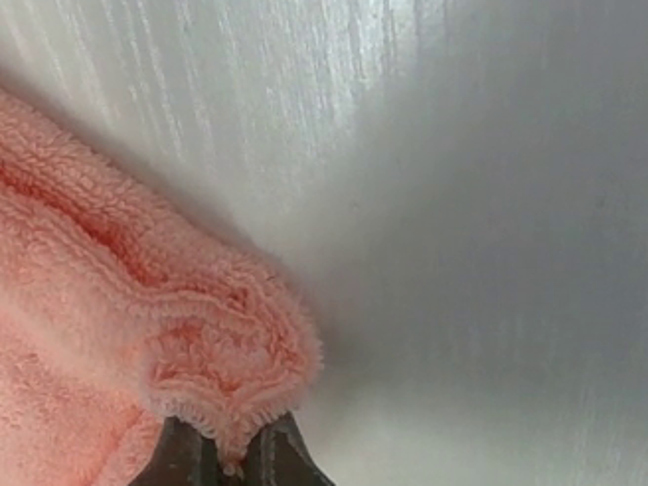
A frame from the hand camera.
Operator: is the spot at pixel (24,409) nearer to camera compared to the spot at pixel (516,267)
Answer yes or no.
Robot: No.
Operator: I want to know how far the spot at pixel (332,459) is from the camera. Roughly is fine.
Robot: 16 centimeters.
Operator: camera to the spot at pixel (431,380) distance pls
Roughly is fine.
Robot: 14 centimeters.
